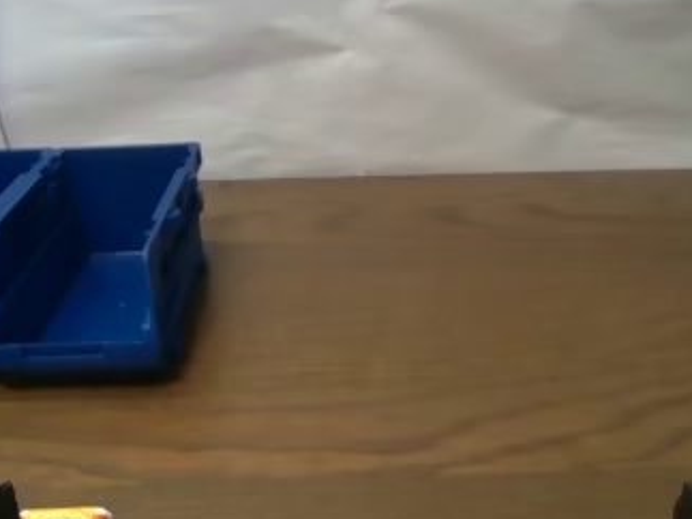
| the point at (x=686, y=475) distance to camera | 12 inches. |
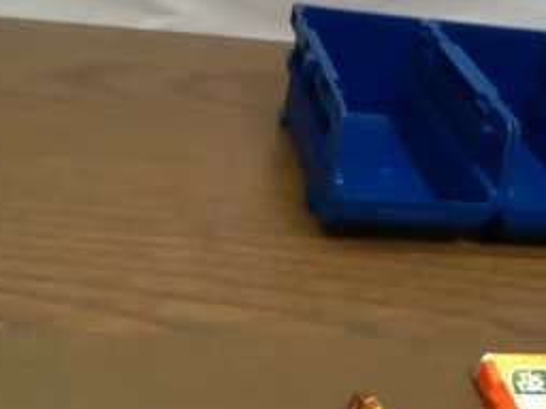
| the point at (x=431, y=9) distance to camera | 24 inches. |
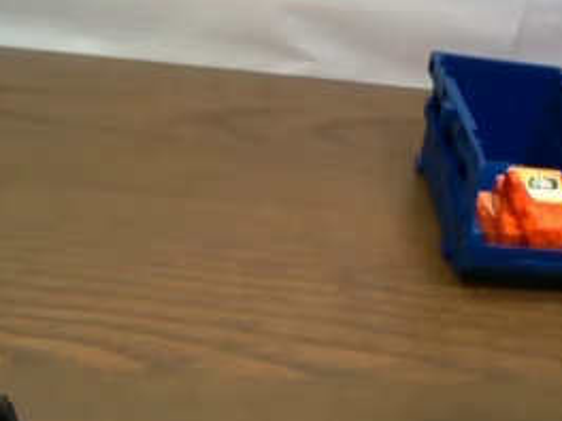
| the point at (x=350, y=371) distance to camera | 13 inches. |
